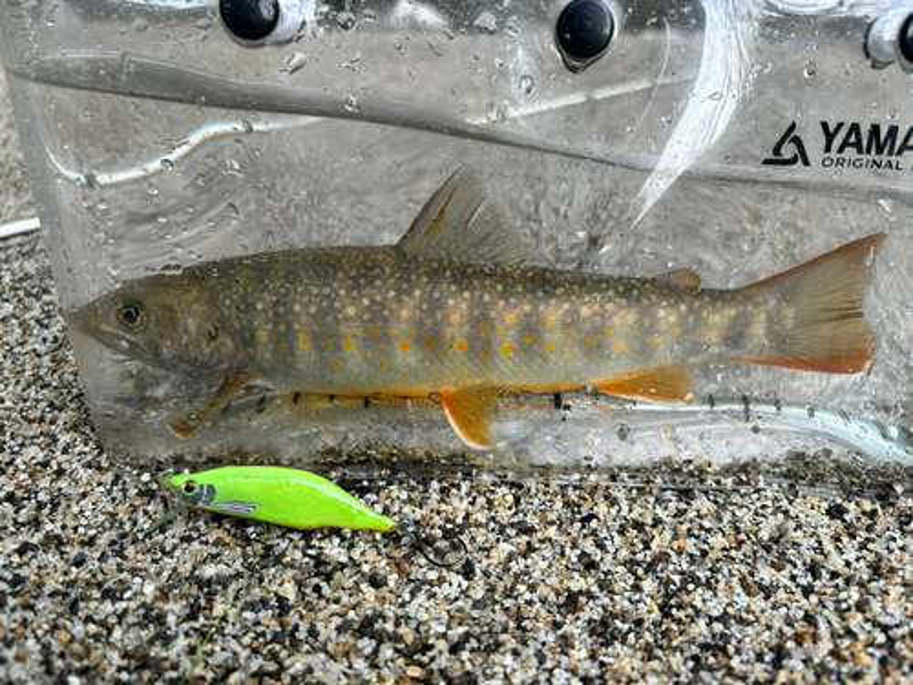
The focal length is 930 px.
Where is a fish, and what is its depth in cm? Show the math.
Location: (475, 322)
Endpoints: (70, 322), (864, 316)
Size in the image = sqrt((864 - 70)^2 + (322 - 316)^2) = 794 px
Actual size: about 19.5 cm
Depth = focal length * actual size / size in the image = 930 * 19.5 / 794 = 22.8 cm
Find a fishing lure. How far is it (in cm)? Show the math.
Location: (276, 497)
Endpoints: (165, 479), (395, 523)
Size in the image = sqrt((395 - 165)^2 + (523 - 479)^2) = 234 px
Actual size: about 5.5 cm
Depth = focal length * actual size / size in the image = 930 * 5.5 / 234 = 21.9 cm
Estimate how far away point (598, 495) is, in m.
0.23
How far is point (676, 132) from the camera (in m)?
0.24
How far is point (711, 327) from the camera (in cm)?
22.3
